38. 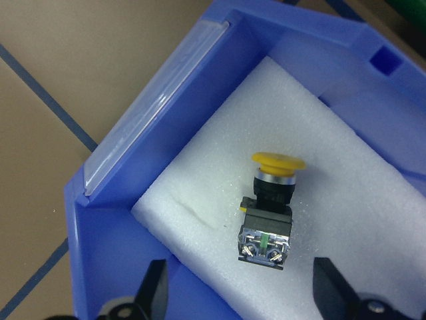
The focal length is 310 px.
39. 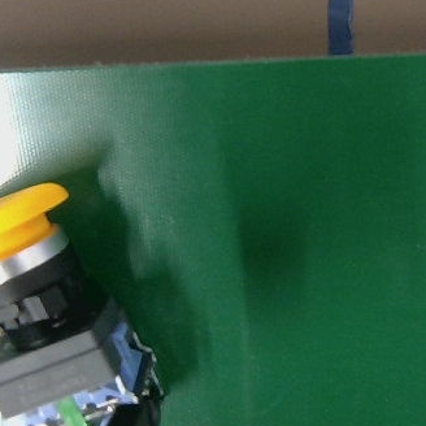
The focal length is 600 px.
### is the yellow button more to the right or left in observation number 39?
left

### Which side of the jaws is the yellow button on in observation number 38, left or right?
right

